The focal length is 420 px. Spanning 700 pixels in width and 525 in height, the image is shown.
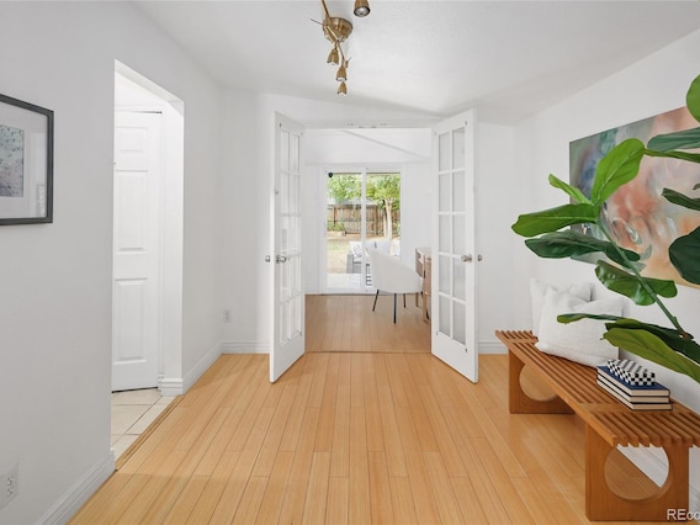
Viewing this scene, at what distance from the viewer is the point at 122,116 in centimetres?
300

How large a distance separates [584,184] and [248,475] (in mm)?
2665

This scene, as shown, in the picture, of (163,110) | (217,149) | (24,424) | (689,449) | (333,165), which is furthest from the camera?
(333,165)

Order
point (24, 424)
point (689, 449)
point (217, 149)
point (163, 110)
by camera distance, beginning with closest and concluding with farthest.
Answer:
1. point (24, 424)
2. point (689, 449)
3. point (163, 110)
4. point (217, 149)

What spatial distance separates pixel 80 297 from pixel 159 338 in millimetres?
1360

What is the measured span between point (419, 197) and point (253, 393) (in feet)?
16.3

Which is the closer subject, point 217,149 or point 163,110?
point 163,110

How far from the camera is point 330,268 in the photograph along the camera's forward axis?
23.7 ft

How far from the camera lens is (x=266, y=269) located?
12.8 ft

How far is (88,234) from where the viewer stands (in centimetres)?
190

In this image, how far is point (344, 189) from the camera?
281 inches

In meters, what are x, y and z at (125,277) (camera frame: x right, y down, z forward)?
(-1.65, 0.11, 3.06)

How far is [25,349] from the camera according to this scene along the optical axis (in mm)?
1541

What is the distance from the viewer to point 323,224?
23.2ft

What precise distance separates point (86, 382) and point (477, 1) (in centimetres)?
252

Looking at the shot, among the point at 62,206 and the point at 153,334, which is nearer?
the point at 62,206

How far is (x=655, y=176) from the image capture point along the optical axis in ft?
6.72

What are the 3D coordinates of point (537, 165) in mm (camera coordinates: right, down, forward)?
(1578, -812, 3485)

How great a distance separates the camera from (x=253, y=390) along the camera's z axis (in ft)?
10.2

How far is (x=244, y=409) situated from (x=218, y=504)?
0.96 m

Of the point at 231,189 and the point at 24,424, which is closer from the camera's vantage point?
the point at 24,424

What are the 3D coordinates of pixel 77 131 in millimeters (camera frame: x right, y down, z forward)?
(-1194, -575, 1828)

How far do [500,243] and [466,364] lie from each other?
123cm
